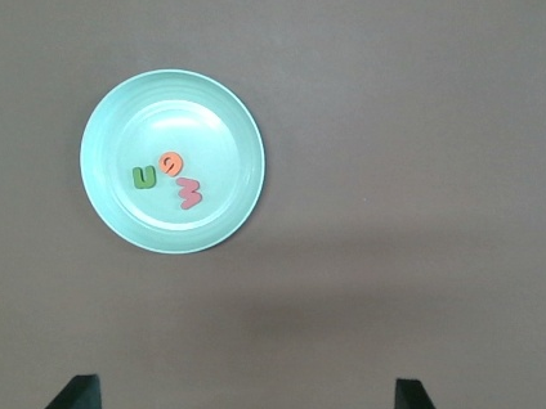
side-to-side offset of the green plate at pixel (126, 127) from fingertips
Answer in a sentence. -> I need to move sideways to line up with the green plate at pixel (126, 127), and the move is 16.1 cm to the left.
What advance is still needed to bring the fingertips level with the green plate at pixel (126, 127)? Answer in a sentence. -> In the gripper's forward direction, the gap from the tips to the green plate at pixel (126, 127) measures 40.3 cm.
